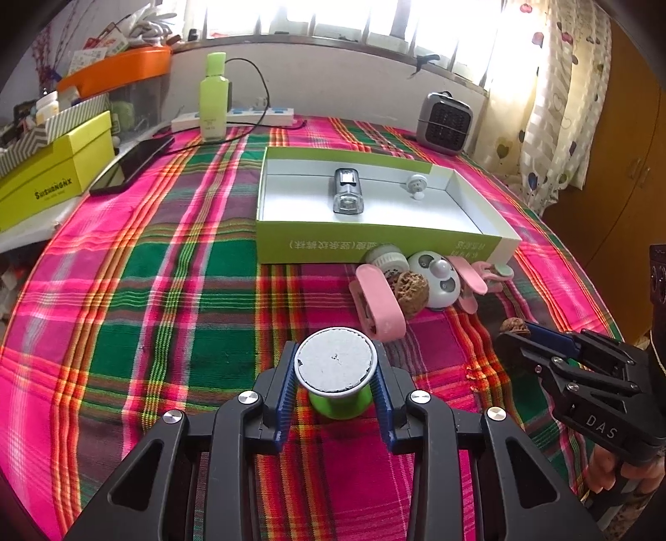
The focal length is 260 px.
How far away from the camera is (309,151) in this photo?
25.3 cm

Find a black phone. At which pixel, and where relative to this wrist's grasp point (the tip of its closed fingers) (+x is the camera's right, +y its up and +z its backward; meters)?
(130, 164), offset (-0.284, 0.201, -0.116)

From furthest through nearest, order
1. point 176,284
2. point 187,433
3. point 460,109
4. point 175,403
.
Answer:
point 460,109, point 176,284, point 175,403, point 187,433

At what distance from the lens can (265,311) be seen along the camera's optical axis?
0.496ft

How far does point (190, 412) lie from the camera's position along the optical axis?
0.102 meters

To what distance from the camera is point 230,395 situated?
11.4 cm

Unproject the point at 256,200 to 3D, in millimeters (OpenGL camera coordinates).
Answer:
(-72, 78, -226)

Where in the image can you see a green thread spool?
(335,369)

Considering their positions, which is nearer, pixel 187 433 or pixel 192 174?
pixel 187 433

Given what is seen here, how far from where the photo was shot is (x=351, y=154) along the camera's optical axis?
26.3 cm

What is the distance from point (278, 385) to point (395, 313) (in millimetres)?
77

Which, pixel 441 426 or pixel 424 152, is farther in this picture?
pixel 424 152

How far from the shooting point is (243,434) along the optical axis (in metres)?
0.062

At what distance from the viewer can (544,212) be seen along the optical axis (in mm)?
790

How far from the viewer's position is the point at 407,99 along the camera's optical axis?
1.888ft

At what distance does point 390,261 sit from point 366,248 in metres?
0.024

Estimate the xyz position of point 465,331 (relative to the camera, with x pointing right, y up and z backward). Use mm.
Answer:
(93, -34, -162)

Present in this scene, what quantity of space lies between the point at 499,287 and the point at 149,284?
28.0 centimetres

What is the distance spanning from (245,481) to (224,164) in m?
0.325
